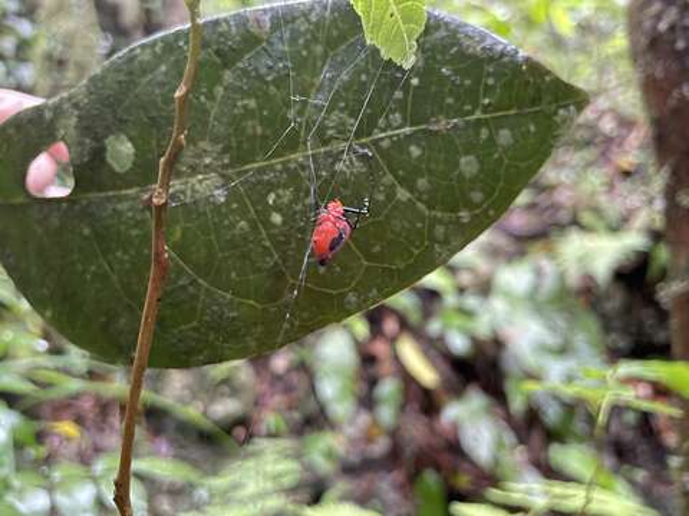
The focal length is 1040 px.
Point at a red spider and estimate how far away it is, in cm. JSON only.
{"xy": [335, 228], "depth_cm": 18.1}
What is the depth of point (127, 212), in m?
0.18
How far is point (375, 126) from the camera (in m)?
0.18
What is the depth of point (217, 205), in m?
0.18
